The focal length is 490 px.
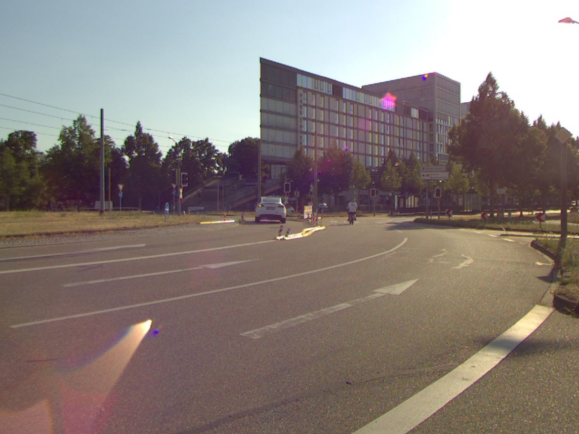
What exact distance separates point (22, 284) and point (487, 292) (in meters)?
7.40

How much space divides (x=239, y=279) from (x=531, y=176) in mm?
59130

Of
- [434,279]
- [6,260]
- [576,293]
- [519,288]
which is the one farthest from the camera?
[6,260]

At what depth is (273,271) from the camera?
9401mm

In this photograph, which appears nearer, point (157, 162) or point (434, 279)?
point (434, 279)

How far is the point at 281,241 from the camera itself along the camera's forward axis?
15.2 m

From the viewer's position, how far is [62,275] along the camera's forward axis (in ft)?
28.3

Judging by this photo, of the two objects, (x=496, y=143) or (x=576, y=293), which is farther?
(x=496, y=143)

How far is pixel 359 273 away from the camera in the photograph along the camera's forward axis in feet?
30.7

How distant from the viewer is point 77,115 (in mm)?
68508

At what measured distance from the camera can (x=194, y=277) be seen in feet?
28.1

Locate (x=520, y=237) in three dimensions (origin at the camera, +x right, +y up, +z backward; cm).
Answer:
(877, -73, -1853)

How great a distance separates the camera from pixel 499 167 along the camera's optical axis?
48.7m

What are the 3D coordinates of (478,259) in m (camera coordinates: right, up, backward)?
(4.59, -0.99, -11.89)

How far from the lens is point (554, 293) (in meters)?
7.24

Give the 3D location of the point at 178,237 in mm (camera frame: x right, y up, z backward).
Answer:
(-3686, -648, -16227)

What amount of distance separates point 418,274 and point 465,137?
44014mm

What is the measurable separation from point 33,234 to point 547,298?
14394mm

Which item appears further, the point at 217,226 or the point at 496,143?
the point at 496,143

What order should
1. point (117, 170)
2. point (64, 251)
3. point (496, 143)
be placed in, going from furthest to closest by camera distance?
point (117, 170) → point (496, 143) → point (64, 251)

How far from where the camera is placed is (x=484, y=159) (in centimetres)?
4901

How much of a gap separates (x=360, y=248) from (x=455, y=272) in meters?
4.27

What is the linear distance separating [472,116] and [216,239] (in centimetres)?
4300
